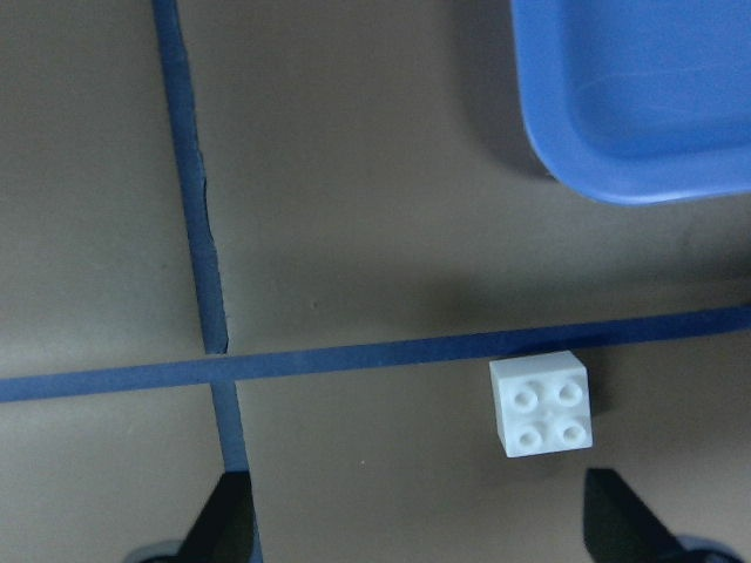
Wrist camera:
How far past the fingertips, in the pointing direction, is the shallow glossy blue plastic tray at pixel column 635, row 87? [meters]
Roughly 0.042 m.

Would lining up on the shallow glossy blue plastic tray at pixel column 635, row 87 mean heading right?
yep

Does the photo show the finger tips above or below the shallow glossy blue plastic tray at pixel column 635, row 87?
Below.

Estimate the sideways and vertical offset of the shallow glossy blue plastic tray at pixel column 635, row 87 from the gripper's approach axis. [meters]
0.078 m right, 0.123 m up.

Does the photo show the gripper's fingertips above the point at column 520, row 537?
Yep.

